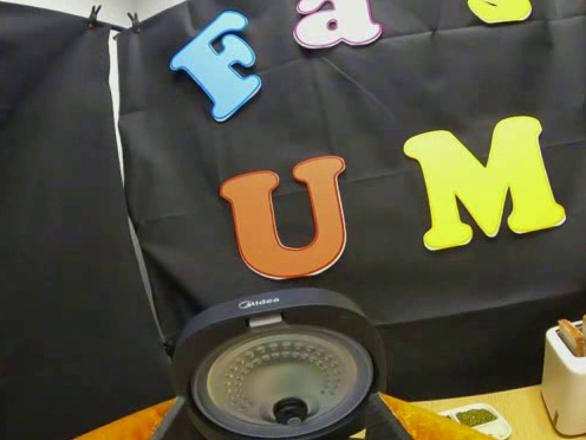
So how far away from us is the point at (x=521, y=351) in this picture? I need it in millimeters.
666 mm

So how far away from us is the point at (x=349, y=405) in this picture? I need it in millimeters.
366 mm

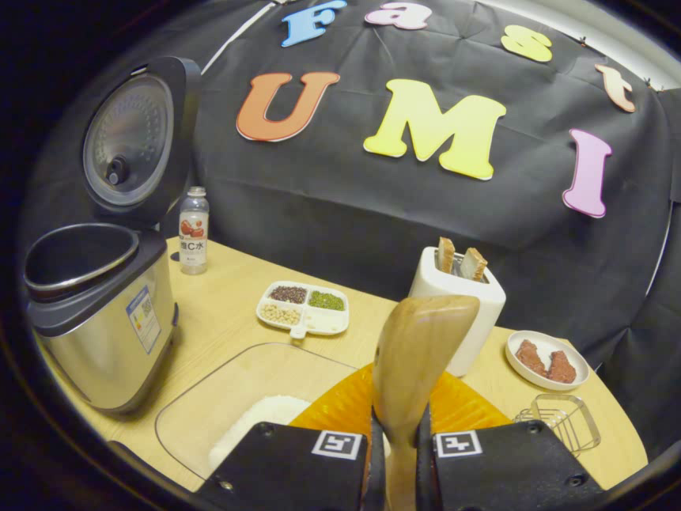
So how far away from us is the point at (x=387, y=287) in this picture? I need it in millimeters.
659 mm

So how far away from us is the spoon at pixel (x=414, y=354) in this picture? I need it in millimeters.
73 mm

